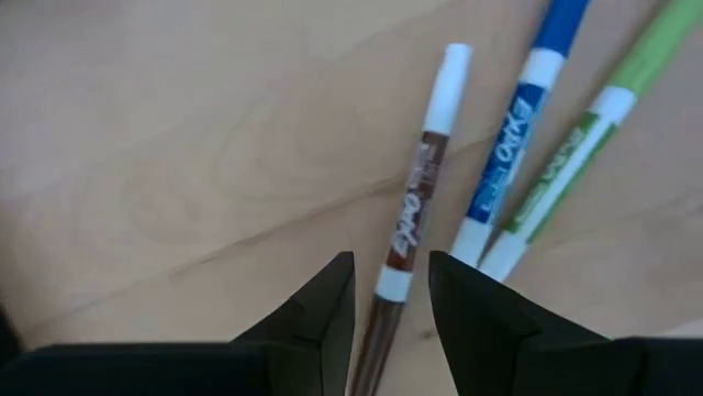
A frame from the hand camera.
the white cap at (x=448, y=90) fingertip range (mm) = 58
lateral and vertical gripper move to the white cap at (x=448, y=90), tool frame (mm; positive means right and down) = 20, -50
